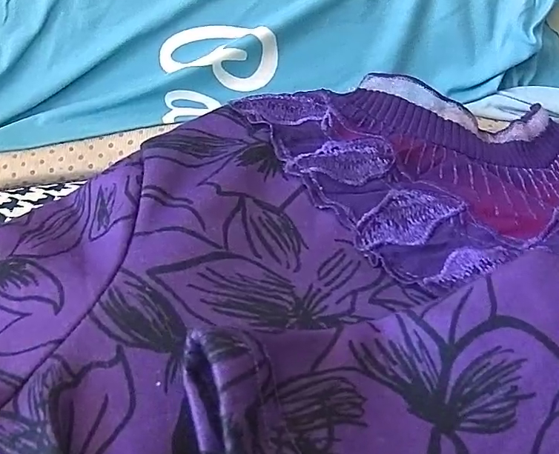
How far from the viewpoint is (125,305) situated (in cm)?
19.6

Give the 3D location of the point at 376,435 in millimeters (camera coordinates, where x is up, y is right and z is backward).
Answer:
(-64, 31, -161)

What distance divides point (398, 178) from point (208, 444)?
18.1 centimetres

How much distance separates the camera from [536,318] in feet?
0.604

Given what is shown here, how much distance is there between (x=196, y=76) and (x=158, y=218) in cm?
15.7

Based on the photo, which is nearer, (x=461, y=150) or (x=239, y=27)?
(x=461, y=150)

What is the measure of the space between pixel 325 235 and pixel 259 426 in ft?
0.368

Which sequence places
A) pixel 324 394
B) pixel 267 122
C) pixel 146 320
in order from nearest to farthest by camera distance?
pixel 324 394
pixel 146 320
pixel 267 122

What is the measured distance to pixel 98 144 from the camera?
1.116 ft

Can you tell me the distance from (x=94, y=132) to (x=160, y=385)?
8.76 inches

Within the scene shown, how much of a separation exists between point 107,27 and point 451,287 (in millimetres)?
274

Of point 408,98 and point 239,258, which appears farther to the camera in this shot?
point 408,98

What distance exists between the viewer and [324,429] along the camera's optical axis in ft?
0.527

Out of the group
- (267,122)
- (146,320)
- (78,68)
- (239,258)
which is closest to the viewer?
(146,320)

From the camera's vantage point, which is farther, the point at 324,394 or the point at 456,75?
the point at 456,75

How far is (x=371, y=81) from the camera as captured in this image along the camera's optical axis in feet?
1.067

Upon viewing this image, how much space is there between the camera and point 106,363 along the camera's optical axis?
174mm

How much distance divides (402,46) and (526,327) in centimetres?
23.9

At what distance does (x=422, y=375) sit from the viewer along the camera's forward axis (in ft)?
0.578

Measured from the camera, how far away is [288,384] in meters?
0.170

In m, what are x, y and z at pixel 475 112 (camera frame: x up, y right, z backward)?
(0.083, 0.133, -0.358)

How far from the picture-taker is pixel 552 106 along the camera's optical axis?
14.16 inches

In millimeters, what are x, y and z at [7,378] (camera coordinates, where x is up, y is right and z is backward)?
(-48, -92, -166)
